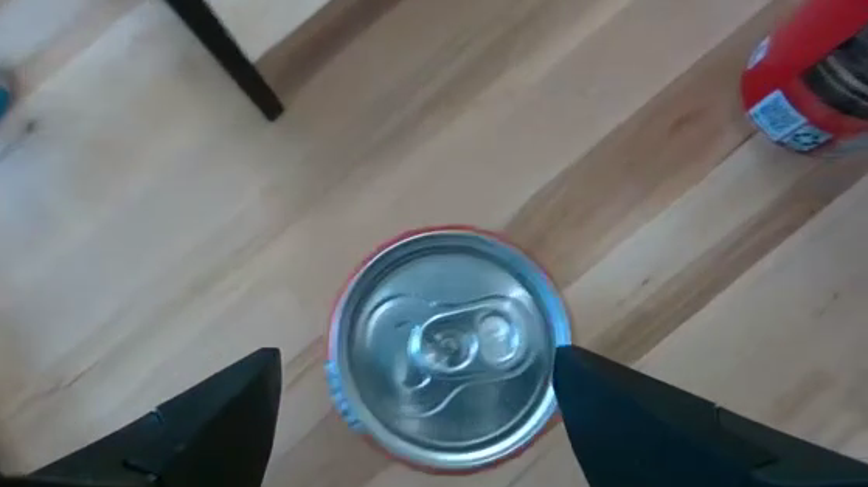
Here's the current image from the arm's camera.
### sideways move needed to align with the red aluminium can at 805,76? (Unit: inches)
6.1 to the right

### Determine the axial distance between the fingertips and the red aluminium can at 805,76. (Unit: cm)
11.2

